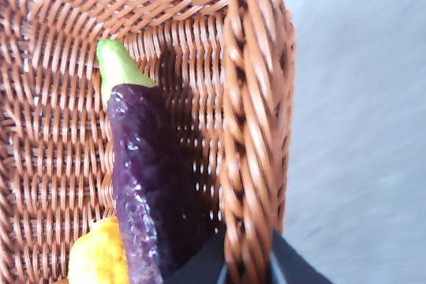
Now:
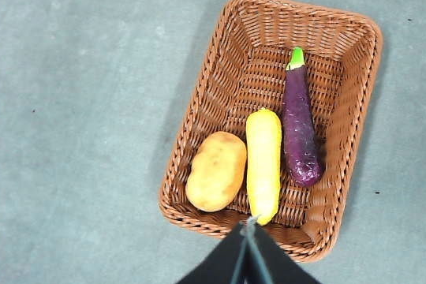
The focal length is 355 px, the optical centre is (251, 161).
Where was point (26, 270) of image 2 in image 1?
out of view
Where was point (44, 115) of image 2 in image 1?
hidden
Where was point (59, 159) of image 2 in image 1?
hidden
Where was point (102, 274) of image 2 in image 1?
out of view
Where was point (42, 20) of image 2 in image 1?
hidden
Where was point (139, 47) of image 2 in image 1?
hidden
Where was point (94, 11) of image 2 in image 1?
hidden
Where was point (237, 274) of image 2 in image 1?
on the gripper
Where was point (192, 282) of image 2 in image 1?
on the gripper
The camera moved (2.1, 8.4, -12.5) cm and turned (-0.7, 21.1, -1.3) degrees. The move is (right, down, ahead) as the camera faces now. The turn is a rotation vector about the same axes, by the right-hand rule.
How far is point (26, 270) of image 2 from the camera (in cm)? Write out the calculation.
Same point in image 1: out of view, so can't triangulate
Estimated depth ~ 43.4 cm
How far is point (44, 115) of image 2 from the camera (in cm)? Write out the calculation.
Same point in image 1: hidden, so can't triangulate
Estimated depth ~ 48.1 cm
